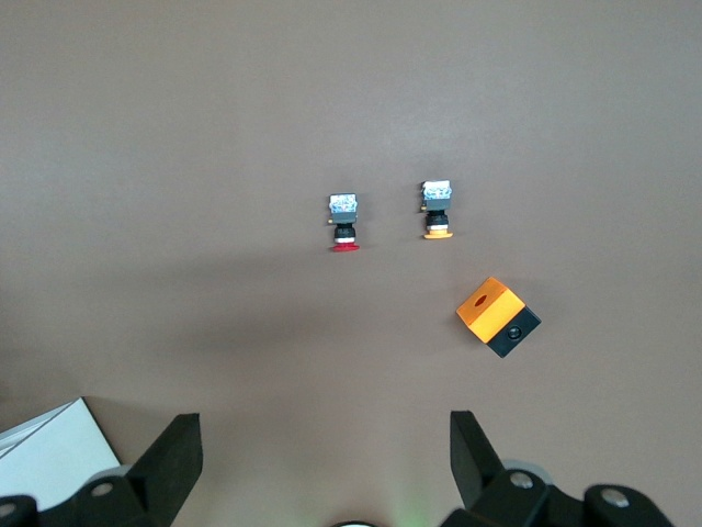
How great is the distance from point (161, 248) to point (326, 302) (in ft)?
0.818

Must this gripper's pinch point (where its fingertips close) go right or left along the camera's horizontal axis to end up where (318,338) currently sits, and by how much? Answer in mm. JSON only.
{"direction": "left", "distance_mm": 41}

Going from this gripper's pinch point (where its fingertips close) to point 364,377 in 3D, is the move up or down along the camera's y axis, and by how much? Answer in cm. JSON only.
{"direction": "down", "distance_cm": 11.0}

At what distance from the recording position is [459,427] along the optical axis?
148 millimetres

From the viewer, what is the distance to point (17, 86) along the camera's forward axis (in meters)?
0.567

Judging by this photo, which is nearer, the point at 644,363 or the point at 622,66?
the point at 622,66

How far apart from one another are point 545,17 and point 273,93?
366mm

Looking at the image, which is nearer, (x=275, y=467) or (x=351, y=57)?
(x=351, y=57)

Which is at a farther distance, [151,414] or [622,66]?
[151,414]

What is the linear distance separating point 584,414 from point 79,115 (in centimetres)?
85.3

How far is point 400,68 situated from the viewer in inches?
21.89

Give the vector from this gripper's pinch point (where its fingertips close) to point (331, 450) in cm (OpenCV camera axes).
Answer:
(-2.4, 23.4, 50.7)

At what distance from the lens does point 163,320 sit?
0.631m

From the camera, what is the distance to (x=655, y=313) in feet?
2.021

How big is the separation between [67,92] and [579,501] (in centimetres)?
70.4

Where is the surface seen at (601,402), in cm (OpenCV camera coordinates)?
(38.1, 21.1, 64.6)

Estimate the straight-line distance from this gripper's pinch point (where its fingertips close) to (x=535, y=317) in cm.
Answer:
45.2

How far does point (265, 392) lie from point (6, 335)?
403mm

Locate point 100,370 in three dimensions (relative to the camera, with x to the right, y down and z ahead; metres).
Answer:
(-0.389, 0.162, 0.647)

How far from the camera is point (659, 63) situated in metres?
0.549

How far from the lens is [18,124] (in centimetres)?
57.7

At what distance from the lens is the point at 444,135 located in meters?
0.572

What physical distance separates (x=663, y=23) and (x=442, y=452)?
670 mm

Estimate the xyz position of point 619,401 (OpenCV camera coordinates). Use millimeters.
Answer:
(407, 209, 645)

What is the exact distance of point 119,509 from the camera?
0.096m
